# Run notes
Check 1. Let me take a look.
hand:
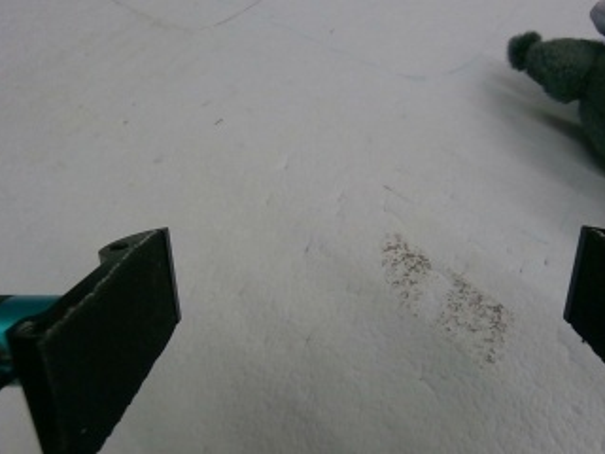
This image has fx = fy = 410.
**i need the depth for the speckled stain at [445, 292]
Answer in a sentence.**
The distance from the camera to the speckled stain at [445, 292] is 13.8cm.

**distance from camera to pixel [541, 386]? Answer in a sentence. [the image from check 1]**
From the look of it, pixel [541, 386] is 11.9cm from the camera.

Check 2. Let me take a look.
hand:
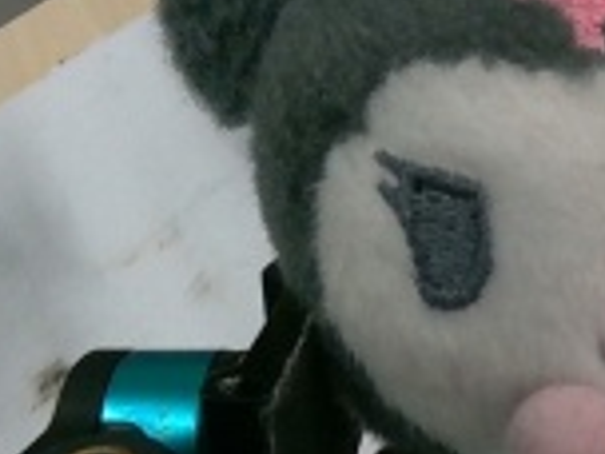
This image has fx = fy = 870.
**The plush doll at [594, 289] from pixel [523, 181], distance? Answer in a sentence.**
The distance from the plush doll at [594, 289] to pixel [523, 181] is 0.9cm.

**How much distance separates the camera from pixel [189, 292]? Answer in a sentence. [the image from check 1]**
The estimated depth of pixel [189, 292] from the camera is 14.5cm.

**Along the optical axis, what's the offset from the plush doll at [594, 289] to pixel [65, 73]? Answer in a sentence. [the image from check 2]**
From the camera, pixel [65, 73] is more distant than the plush doll at [594, 289] by 44.1cm.

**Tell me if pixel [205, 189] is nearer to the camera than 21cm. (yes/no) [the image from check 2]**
no

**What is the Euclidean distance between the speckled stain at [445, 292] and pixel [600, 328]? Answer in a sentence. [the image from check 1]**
Measured in 3D, the distance from the speckled stain at [445, 292] to pixel [600, 328] is 6.0cm.

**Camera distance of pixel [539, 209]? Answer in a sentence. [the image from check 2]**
The distance between the lens and pixel [539, 209] is 6.0cm.

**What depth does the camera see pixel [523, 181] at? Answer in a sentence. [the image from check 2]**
The depth at pixel [523, 181] is 6.0cm.

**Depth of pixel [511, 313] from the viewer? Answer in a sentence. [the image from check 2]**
Pixel [511, 313] appears at a camera distance of 6.2cm.

